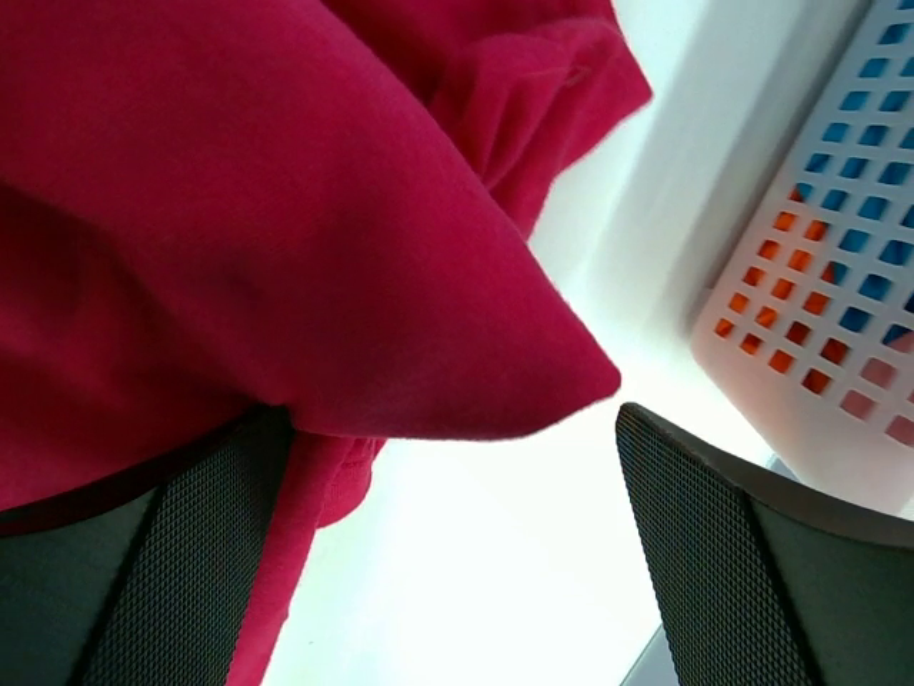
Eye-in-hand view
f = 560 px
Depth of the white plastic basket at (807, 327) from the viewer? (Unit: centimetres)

17.4 cm

